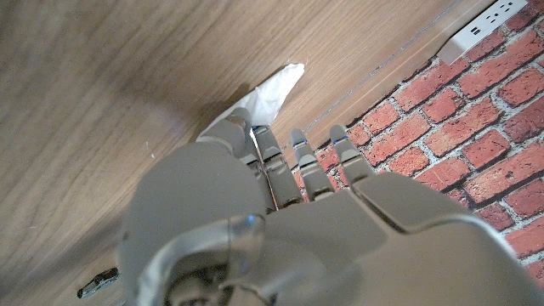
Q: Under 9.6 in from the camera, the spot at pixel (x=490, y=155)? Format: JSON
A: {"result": false}
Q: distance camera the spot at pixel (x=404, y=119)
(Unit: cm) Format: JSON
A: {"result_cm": 53.9}
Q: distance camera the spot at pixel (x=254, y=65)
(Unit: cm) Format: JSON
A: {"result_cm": 13.4}
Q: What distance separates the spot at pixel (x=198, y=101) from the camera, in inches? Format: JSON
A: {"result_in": 5.1}
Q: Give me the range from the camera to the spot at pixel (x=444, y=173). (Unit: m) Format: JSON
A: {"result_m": 0.506}
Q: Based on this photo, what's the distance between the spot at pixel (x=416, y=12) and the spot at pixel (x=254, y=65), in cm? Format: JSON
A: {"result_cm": 21.5}
